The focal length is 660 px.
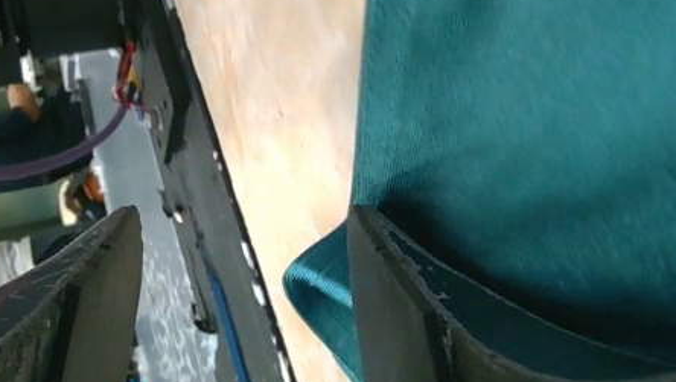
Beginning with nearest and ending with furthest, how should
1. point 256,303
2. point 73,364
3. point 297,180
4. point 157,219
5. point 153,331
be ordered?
point 73,364, point 297,180, point 256,303, point 157,219, point 153,331

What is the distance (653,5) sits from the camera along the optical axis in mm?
82

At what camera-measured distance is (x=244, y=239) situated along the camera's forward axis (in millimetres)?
276

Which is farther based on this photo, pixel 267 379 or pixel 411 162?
pixel 267 379

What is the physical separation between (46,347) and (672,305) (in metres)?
0.080

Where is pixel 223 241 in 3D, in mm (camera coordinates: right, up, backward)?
(-54, -23, -304)

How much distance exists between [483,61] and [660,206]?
1.40 inches

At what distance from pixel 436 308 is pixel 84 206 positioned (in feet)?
12.228

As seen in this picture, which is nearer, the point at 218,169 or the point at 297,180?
the point at 297,180

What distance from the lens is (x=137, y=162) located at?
0.489 metres

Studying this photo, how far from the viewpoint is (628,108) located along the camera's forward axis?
0.089 metres

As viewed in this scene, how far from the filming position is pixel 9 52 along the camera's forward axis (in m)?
0.313

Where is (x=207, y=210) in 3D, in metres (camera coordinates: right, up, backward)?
(-0.064, -0.010, -0.319)

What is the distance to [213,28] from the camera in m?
0.255

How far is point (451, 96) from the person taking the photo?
0.119m

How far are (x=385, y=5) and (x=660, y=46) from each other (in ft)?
0.179

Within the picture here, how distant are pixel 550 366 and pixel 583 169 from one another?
3.7 centimetres

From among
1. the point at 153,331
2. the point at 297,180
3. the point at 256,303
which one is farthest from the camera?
the point at 153,331

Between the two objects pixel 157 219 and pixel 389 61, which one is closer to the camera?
pixel 389 61

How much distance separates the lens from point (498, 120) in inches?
4.37

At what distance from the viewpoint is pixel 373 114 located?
0.458 ft

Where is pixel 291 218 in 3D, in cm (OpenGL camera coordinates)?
(-1.6, -0.9, -22.0)

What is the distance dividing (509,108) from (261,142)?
0.136 m
